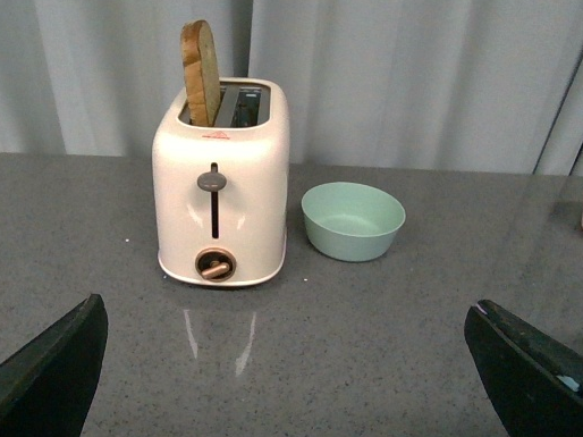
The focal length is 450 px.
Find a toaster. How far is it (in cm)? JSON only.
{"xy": [221, 175], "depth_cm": 38.0}
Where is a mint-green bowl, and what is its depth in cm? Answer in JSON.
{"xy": [354, 220], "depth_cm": 57.8}
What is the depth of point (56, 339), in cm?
8.2
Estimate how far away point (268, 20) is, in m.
0.609
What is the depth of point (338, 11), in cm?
61.2
